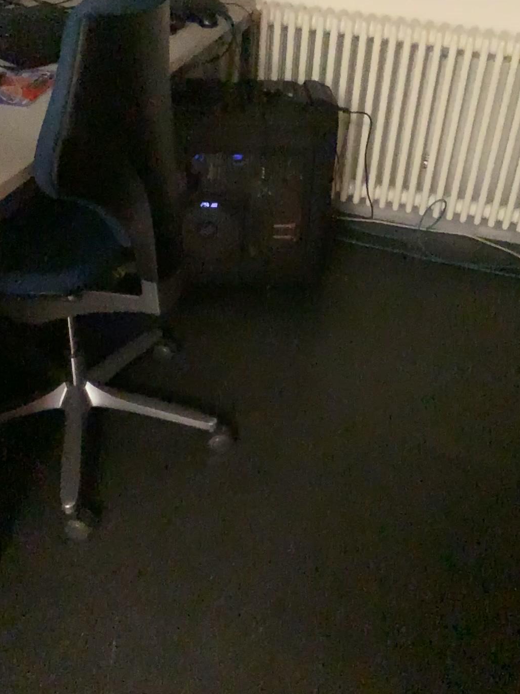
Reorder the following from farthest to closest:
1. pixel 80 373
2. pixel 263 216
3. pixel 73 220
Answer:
pixel 263 216 > pixel 80 373 > pixel 73 220

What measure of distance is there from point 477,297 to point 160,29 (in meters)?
1.52

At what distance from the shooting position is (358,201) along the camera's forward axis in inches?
111

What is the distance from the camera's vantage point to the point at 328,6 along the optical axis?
2558mm

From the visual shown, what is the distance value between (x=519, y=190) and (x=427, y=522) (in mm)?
1336

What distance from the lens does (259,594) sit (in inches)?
64.2

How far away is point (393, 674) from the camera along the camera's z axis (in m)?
1.50

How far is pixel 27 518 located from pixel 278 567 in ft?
1.82

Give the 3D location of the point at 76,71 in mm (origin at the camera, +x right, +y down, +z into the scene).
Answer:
(-292, -438, 1280)

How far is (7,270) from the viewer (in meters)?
1.59

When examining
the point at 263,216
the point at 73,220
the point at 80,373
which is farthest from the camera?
the point at 263,216

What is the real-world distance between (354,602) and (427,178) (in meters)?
1.60

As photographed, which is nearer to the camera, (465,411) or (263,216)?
(465,411)

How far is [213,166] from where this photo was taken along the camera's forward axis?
2.36m

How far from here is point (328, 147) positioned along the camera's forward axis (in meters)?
2.34

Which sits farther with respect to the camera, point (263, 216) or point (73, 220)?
point (263, 216)

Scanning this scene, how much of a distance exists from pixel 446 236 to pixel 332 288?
543mm

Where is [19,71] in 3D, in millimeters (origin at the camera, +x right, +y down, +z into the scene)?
(-522, -597, 1749)

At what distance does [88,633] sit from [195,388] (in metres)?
0.75

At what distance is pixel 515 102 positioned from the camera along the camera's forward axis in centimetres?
250

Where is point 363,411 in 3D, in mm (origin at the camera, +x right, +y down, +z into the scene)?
(267, 167, 2103)

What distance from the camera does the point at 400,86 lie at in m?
2.55
